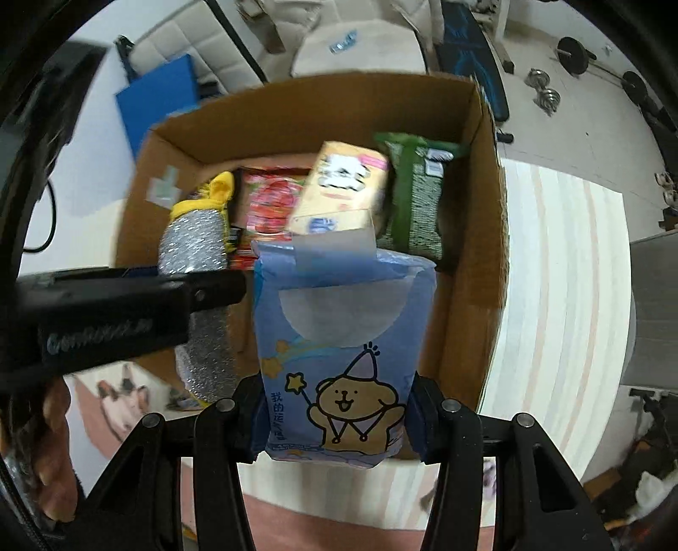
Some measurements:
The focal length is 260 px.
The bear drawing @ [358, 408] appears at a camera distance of 87 mm.
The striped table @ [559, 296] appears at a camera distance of 229 mm.
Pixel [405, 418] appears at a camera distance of 89 mm.
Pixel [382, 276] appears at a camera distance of 78 mm.
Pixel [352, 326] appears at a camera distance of 81 mm.
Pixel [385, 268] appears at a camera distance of 78 mm.
